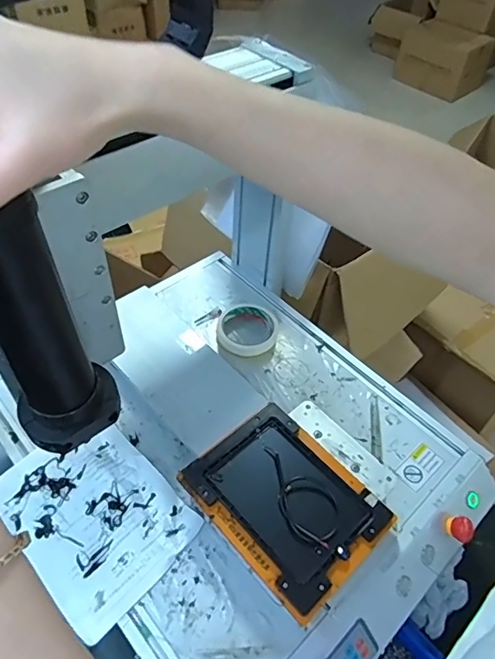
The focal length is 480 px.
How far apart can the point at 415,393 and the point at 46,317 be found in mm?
1435

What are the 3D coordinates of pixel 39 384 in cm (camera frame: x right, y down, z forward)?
(-15.6, 4.1, 36.4)

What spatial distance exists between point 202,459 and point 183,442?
2.27 inches

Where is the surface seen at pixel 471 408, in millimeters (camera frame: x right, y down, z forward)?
(706, 250, 1528)

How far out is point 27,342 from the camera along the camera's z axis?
12.95 inches

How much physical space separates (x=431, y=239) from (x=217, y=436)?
0.419 metres

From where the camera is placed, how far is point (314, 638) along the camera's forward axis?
502 mm

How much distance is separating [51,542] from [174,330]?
32.0 centimetres

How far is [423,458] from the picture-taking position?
64.1 centimetres

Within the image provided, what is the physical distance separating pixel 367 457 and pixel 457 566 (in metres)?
0.250

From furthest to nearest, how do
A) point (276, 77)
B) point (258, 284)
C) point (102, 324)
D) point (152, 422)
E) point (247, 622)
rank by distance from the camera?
point (258, 284) > point (152, 422) > point (276, 77) > point (247, 622) > point (102, 324)

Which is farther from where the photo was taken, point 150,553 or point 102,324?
point 150,553

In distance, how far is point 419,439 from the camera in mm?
657

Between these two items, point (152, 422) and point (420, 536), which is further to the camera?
point (152, 422)

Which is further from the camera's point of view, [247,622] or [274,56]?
[274,56]

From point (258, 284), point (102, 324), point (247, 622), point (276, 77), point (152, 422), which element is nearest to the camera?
point (102, 324)

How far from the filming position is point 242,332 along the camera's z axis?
770mm

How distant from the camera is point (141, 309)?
0.754 metres

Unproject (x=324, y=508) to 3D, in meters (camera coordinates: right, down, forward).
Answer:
(0.084, 0.196, 0.528)

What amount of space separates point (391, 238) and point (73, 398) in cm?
27.1

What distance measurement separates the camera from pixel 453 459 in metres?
0.647

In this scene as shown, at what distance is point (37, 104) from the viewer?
206 mm

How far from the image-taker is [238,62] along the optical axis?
1.929ft
